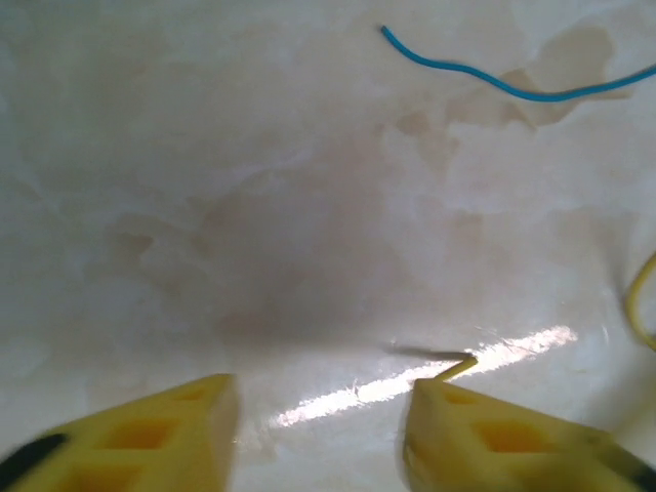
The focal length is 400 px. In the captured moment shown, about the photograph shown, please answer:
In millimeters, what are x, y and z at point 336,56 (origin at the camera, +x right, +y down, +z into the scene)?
(5, -59, 124)

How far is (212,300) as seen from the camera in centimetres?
13.0

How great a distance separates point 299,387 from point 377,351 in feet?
0.095

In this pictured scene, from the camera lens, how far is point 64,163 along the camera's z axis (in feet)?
0.398

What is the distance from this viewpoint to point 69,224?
0.124 m

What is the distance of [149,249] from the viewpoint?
0.126 m

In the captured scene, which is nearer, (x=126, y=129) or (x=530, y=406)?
(x=126, y=129)

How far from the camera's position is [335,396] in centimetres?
13.6

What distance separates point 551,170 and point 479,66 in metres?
0.042

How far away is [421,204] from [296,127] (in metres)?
0.047

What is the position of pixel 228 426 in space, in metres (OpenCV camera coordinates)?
(-0.020, 0.039, 0.088)

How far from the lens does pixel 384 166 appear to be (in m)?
0.129

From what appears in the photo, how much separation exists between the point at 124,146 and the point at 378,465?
0.135m

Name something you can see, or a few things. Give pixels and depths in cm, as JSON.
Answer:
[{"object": "beige marbled table", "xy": [205, 205], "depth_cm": 12.6}]

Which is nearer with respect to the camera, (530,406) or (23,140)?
(23,140)

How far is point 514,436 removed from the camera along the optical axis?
2.84 inches

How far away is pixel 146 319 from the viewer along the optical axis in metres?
0.129
